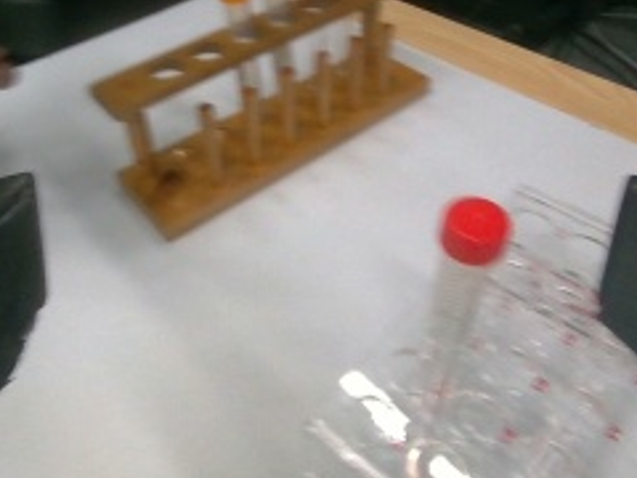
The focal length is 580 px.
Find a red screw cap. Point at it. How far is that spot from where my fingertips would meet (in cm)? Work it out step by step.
Where the fingertips would meet: at (307, 197), depth ≈ 11.2 cm
Red screw cap: at (476, 221), depth ≈ 18.0 cm
Ahead = object depth - fingertip depth = 18.0 - 11.2 = 6.8 cm
Right of the fingertips ≈ 5.8 cm
Down from the fingertips ≈ 1.2 cm
Distance = √(ahead² + right² + down²) = √(6.8² + 5.8² + 1.2²) = 9.0 cm
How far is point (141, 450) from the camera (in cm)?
25.9
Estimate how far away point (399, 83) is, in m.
0.44
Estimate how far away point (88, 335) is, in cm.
30.8
